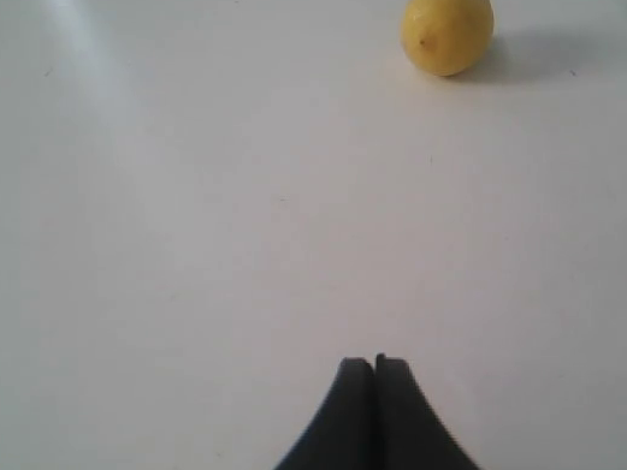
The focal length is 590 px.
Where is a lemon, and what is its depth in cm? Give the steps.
Pixel: (448, 24)
Endpoints: (401, 28), (494, 28)
Size in the image = 494 - 401 = 93 px
Actual size ≈ 5.8 cm
Distance = focal length · actual size / size in the image = 590 · 5.8 / 93 = 36.8 cm
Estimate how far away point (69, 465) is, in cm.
23.2
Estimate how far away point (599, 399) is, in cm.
23.3
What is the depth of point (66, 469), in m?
0.231
